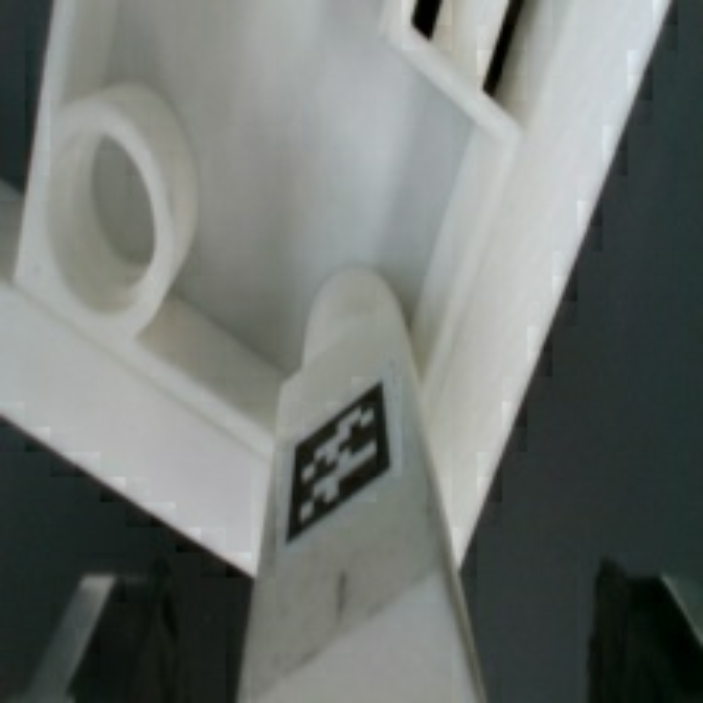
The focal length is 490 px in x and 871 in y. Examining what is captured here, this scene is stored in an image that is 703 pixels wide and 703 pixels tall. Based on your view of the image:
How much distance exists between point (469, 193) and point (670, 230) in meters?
0.073

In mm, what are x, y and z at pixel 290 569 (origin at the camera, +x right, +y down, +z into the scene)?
(-11, 21, 83)

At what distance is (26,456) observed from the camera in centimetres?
16.1

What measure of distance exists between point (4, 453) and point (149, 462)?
63mm

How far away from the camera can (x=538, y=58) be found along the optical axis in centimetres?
12.4

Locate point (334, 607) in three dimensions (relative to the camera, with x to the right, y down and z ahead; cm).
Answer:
(-0.3, 2.1, 7.2)

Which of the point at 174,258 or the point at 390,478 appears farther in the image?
the point at 174,258

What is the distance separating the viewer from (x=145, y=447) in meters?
0.133

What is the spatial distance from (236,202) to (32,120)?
0.057m

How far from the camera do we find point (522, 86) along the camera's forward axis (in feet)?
0.419

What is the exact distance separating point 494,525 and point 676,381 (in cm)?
6.7

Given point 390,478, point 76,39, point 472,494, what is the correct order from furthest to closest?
point 472,494, point 76,39, point 390,478

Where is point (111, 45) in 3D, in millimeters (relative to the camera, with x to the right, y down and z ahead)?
(-67, -46, 135)

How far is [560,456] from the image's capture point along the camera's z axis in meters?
0.174

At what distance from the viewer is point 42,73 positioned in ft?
0.448

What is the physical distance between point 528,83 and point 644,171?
55mm

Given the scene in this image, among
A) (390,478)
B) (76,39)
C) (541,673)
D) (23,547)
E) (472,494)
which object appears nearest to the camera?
(390,478)

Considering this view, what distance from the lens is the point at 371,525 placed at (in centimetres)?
7.8

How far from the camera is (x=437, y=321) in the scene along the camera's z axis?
13.4 cm

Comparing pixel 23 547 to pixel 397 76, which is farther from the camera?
pixel 23 547

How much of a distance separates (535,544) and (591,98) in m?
0.096

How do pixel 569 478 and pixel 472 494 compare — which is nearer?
pixel 472 494

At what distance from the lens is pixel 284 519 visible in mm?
92
